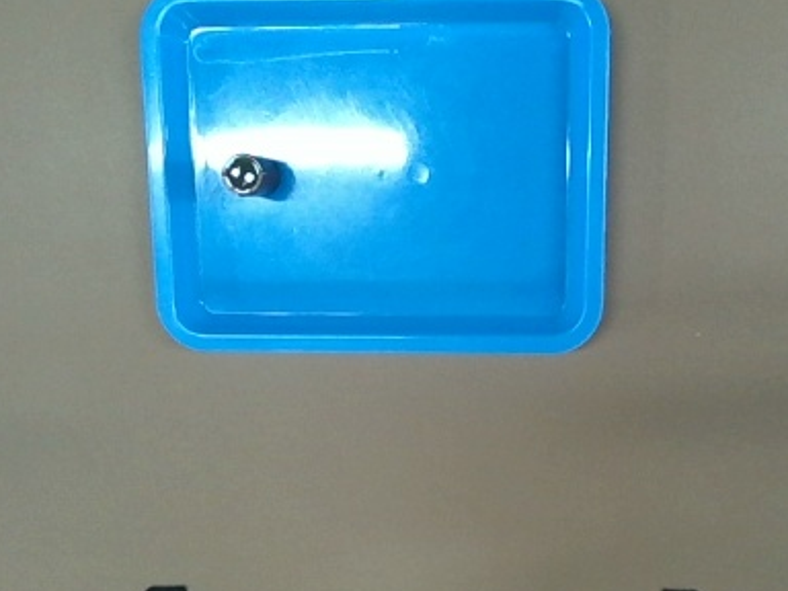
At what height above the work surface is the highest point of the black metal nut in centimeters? 4.9 centimeters
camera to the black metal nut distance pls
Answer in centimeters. 55.6 centimeters
